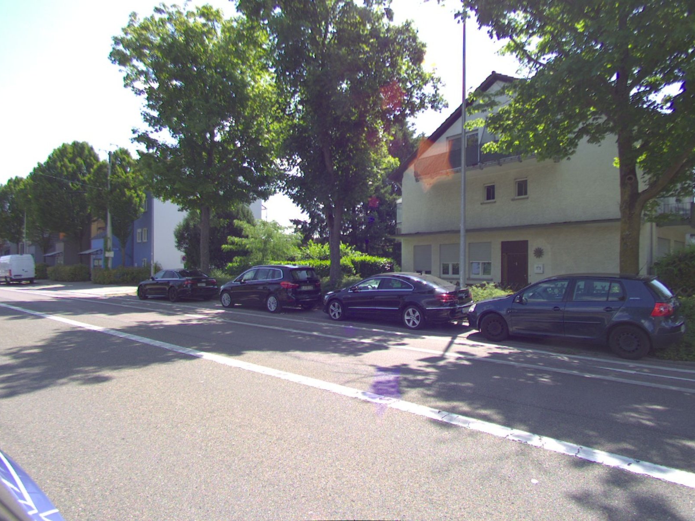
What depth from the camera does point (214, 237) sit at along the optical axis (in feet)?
95.4

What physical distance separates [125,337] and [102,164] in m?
33.3

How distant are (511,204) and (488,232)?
162 centimetres

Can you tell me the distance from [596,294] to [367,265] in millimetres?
13887

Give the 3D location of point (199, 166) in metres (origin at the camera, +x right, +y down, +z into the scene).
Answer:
(-7.51, -4.66, 22.18)

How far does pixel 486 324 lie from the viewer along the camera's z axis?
9484 millimetres

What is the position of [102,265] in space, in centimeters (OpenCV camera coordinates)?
(-2202, 40, 3960)

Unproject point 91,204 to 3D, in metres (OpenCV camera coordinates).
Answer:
(-21.07, -4.50, 36.28)

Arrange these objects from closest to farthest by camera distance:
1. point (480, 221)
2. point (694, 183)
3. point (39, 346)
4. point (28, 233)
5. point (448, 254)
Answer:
point (39, 346), point (694, 183), point (480, 221), point (448, 254), point (28, 233)

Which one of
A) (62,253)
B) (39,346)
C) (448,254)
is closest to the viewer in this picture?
(39,346)

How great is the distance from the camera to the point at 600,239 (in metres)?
16.6

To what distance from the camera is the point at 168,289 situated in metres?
19.2

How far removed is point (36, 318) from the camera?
12.0 m

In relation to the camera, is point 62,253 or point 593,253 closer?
point 593,253

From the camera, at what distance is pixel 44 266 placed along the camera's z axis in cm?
4883

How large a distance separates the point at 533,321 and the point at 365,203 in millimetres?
9517

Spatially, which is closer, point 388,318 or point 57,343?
point 57,343

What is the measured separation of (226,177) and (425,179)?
10.9m

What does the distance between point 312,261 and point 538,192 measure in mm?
14514

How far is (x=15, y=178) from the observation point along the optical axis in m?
58.5

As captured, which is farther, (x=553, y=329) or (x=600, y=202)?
(x=600, y=202)

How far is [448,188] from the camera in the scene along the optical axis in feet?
72.8

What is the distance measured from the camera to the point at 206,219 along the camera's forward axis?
947 inches
